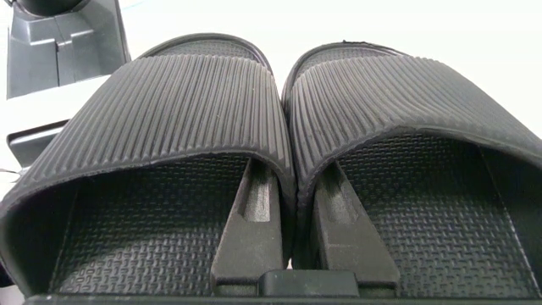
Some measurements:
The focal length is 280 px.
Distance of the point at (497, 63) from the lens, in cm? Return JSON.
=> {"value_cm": 36.0}
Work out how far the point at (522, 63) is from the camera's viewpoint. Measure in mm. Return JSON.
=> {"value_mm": 353}
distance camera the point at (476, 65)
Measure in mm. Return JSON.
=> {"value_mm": 365}
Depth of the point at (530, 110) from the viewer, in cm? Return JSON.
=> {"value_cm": 33.6}
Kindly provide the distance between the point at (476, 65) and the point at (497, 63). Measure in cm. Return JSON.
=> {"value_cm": 2.5}
